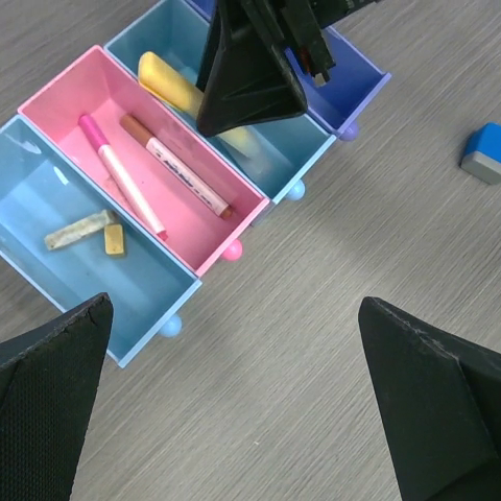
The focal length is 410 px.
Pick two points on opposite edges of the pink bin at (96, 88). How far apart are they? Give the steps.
Actual size: about 17.5 cm
Edge pixels: (55, 77), (240, 246)
Apparent size = sqrt((240 - 55)^2 + (246 - 77)^2) = 251 px
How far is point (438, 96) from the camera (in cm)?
42.4
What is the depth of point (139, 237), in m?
0.334
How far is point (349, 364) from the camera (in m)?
0.361
